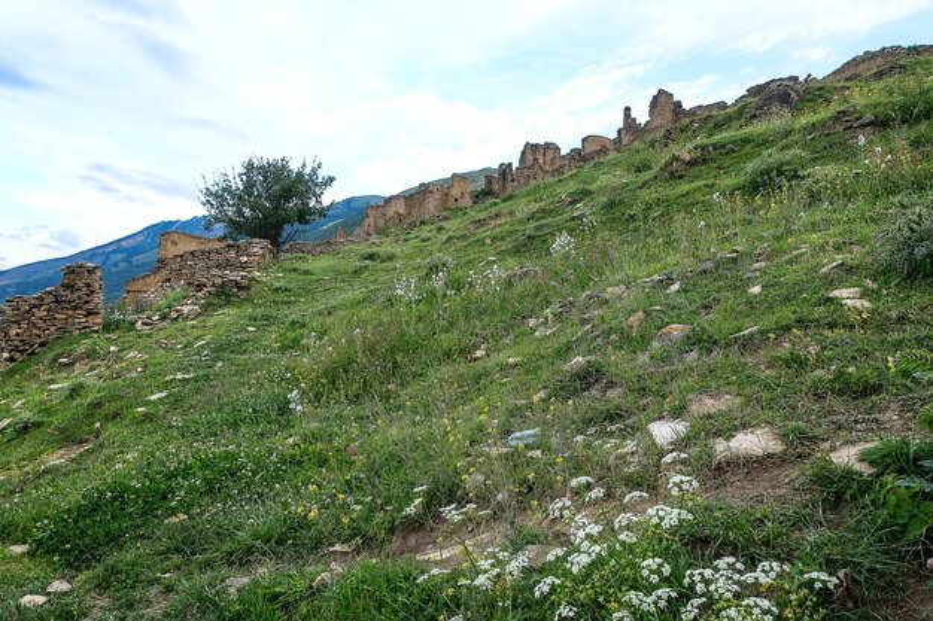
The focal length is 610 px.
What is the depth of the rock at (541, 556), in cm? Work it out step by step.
Edges: (523, 549), (555, 549)
Real span ~ 15.1 cm
Span in the image = 555 - 523 = 32 px
Distance from the camera = focal length * real span / span in the image = 610 * 15.1 / 32 = 287.8 cm
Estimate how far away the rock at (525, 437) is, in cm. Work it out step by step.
Edges: (506, 441), (540, 434)
Real span ~ 24.9 cm
Span in the image = sqrt((540 - 506)**2 + (441 - 434)**2) = 35 px
Distance from the camera = focal length * real span / span in the image = 610 * 24.9 / 35 = 434.0 cm
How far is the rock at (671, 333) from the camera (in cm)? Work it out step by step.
Edges: (651, 343), (691, 326)
Real span ~ 36.1 cm
Span in the image = sqrt((691 - 651)**2 + (343 - 326)**2) = 43 px
Distance from the camera = focal length * real span / span in the image = 610 * 36.1 / 43 = 512.1 cm
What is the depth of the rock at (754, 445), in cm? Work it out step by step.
Edges: (713, 451), (779, 439)
Real span ~ 35.6 cm
Span in the image = sqrt((779 - 713)**2 + (451 - 439)**2) = 67 px
Distance from the camera = focal length * real span / span in the image = 610 * 35.6 / 67 = 324.1 cm
